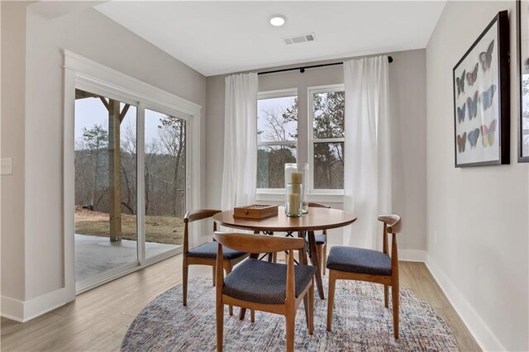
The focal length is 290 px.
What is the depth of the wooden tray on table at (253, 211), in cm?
205.8
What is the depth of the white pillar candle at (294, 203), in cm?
208.0
